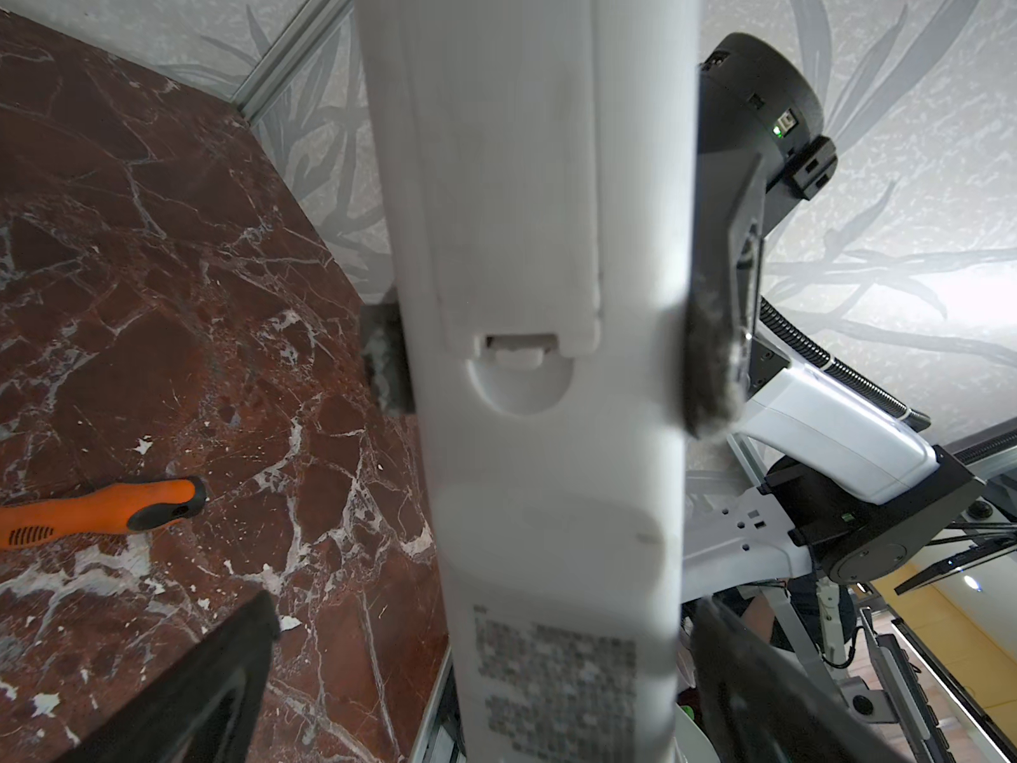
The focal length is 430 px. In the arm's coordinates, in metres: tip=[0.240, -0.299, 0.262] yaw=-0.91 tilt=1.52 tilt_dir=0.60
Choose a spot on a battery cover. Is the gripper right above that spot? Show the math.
Battery cover: pixel (519, 198)
Where the gripper would land: below the picture
Offset right in the picture ≈ -0.061 m
Offset up in the picture ≈ 0.006 m
Picture right, in the arm's axes = (cos(yaw), sin(yaw)) = (cos(-0.91), sin(-0.91)) = (0.614, -0.790)
Picture up, in the arm's axes = (-sin(yaw), cos(yaw)) = (0.790, 0.614)
Move = offset right × picture right + offset up × picture up = -0.061 × (0.614, -0.790) + 0.006 × (0.790, 0.614) = (-0.033, 0.052) m
Goal = tip + move = (0.240, -0.299) + (-0.033, 0.052) = (0.207, -0.247) m
Length of the move = √((-0.033)² + 0.052²) = 0.062 m
Lined up (within 0.02 m)? 0.062 ≥ 0.02, so no
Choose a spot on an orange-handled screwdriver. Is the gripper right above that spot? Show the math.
Orange-handled screwdriver: pixel (90, 512)
Where the gripper would land: below the picture
Offset right in the picture ≈ -0.061 m
Offset up in the picture ≈ 0.119 m
Picture right, in the arm's axes = (cos(yaw), sin(yaw)) = (cos(-0.91), sin(-0.91)) = (0.614, -0.790)
Picture up, in the arm's axes = (-sin(yaw), cos(yaw)) = (0.790, 0.614)
Move = offset right × picture right + offset up × picture up = -0.061 × (0.614, -0.790) + 0.119 × (0.790, 0.614) = (0.057, 0.121) m
Goal = tip + move = (0.240, -0.299) + (0.057, 0.121) = (0.297, -0.178) m
Length of the move = √(0.057² + 0.121²) = 0.134 m
Lined up (within 0.02 m)? 0.134 ≥ 0.02, so no
